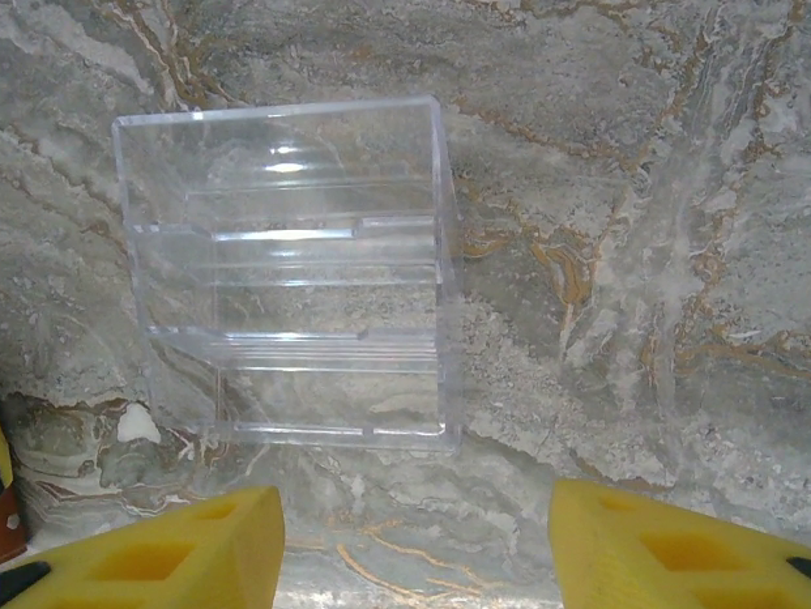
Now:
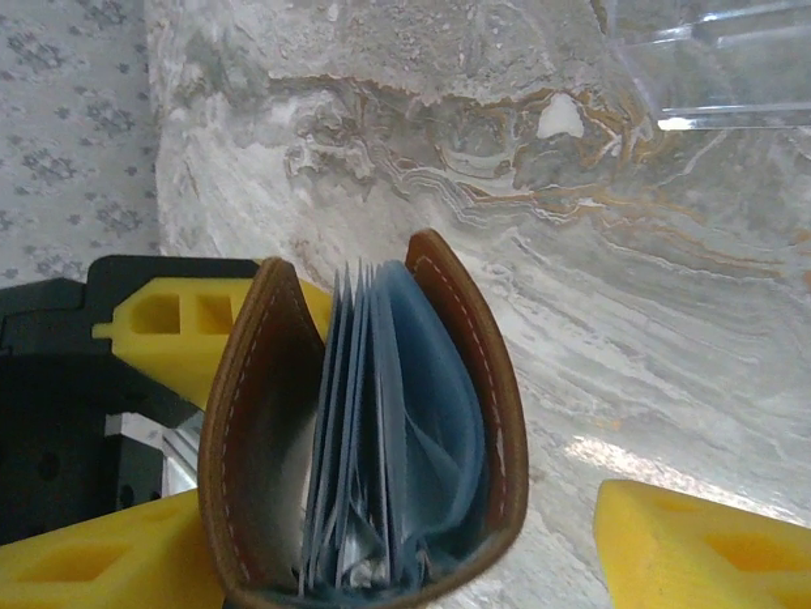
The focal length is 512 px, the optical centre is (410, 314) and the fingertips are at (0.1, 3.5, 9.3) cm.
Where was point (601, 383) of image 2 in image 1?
out of view
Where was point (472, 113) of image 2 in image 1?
[45, 413]
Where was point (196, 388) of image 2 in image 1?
out of view
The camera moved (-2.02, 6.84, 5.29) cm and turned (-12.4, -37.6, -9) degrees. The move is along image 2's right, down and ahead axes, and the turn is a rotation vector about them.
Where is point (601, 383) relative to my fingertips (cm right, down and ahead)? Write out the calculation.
In image 1: out of view, so can't triangulate
Estimated depth ≈ 21.1 cm
Right of the camera = (x − centre x) × depth / focal length = (601 − 410) × 21.1 / 512 = 7.9 cm
Down from the camera = (y − centre y) × depth / focal length = (383 − 314) × 21.1 / 512 = 2.8 cm
From the fingertips = (right, down, depth) − fingertips = (7.9, 2.8, 21.1) − (0.1, 3.5, 9.3) = (7.8, -0.7, 11.8) cm
Is that point where the fingertips would close? no
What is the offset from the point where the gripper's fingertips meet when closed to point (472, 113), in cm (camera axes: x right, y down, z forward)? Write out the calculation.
In image 1: (45, 413)
Lens distortion: small
With the camera's turn undone = (45, 413) rotated by (12.4, 37.6, 9) degrees = (429, 267)
Disparity in y = 267 − 113 = 154 px
Pixels from centre = 267 − 314 = -47 px
Depth = (focal length × move down − pixels from centre × move ahead) / disparity = (512 × 6.84 − (-47) × 5.29) / 154 = (3502.08 − (-248.63)) / 154 = 3750.71 / 154 = 24.4 cm
Right of the camera = (x − centre x) × depth / focal length = (472 − 410) × 24.4 / 512 = 3.0 cm
Down from the camera = (y − centre y) × depth / focal length = (113 − 314) × 24.4 / 512 = -9.6 cm
From the fingertips = (right, down, depth) − fingertips = (3.0, -9.6, 24.4) − (0.1, 3.5, 9.3) = (2.9, -13.1, 15.1) cm
Is that point where the fingertips would close? no
